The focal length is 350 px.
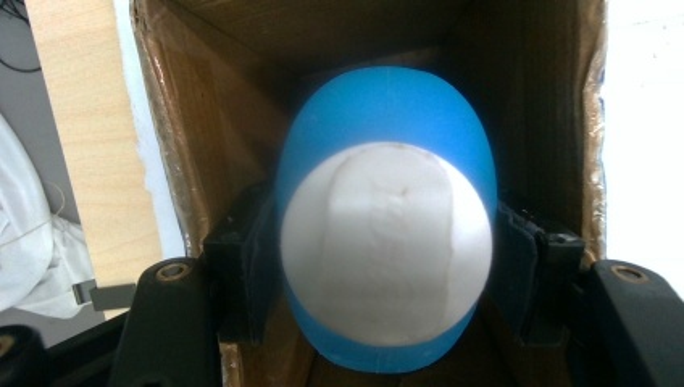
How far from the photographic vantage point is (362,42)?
18.1cm

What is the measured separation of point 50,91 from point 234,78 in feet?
0.869

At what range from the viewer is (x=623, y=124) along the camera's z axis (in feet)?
0.729

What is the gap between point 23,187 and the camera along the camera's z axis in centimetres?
98.6

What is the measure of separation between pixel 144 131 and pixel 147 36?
0.223m

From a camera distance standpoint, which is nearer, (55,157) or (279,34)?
(279,34)

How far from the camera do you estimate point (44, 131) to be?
39.50 inches

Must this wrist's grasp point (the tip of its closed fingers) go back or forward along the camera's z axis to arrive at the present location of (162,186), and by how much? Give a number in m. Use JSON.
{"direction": "forward", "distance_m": 0.162}

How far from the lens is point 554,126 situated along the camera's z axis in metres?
0.088

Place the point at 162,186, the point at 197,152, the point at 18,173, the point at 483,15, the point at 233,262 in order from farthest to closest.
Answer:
the point at 18,173, the point at 162,186, the point at 483,15, the point at 197,152, the point at 233,262

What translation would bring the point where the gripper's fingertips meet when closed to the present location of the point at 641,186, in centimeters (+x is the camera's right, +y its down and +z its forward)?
(18.5, -1.2, 11.3)

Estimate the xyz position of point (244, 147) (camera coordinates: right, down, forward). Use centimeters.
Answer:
(-3.4, -1.6, 12.0)

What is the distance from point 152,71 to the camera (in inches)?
3.20

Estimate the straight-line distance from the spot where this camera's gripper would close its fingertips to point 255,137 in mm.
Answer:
54

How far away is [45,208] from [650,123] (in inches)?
51.89

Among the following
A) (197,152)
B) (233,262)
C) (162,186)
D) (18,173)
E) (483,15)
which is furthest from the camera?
(18,173)

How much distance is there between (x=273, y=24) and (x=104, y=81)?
228 millimetres

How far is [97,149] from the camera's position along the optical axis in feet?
0.950

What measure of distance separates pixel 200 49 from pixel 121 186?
0.785 ft

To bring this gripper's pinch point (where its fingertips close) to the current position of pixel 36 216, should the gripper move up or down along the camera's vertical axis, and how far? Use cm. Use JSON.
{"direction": "down", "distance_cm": 5.8}

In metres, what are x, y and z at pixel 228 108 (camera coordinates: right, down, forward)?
(-0.038, -0.028, 0.116)

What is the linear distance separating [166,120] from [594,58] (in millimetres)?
97

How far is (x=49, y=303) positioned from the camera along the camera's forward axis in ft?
3.391

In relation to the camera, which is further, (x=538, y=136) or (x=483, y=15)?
(x=483, y=15)

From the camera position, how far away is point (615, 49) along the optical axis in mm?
217

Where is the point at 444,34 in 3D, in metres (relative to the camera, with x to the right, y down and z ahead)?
(0.057, -0.089, 0.195)

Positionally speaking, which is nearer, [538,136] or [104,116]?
[538,136]
